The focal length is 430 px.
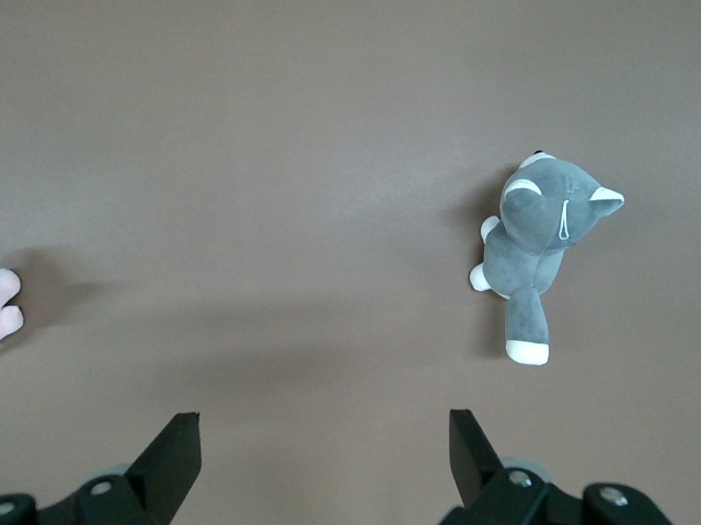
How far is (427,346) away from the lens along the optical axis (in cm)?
64.7

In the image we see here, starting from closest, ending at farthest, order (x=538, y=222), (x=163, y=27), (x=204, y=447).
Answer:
(x=538, y=222) → (x=163, y=27) → (x=204, y=447)

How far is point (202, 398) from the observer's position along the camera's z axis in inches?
25.39

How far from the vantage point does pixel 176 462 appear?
129 millimetres

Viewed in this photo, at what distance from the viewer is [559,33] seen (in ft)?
2.022

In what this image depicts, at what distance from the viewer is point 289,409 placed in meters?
0.649

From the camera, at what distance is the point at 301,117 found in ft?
2.024

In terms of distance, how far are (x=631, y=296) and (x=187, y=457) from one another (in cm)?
70.1

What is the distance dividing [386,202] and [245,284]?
242 millimetres

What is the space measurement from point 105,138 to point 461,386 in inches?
25.52

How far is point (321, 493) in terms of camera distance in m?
0.661

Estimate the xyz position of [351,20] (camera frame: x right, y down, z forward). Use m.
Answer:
(-0.003, -0.354, 0.609)

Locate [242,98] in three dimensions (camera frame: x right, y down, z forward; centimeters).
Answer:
(-16.1, -24.0, 61.3)

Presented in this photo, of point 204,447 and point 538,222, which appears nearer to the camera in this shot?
point 538,222

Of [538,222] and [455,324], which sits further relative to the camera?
[455,324]

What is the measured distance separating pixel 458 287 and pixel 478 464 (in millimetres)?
542

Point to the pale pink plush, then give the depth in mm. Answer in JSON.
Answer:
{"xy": [7, 312], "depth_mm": 604}

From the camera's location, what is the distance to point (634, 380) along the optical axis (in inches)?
25.85
